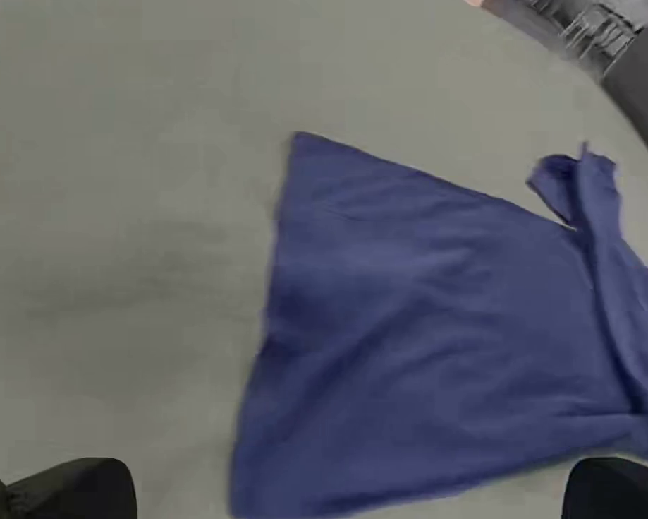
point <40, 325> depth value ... 20.9 cm
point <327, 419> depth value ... 24.0 cm
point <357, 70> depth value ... 49.1 cm
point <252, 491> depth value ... 20.3 cm
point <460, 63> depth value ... 64.9 cm
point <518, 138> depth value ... 56.1 cm
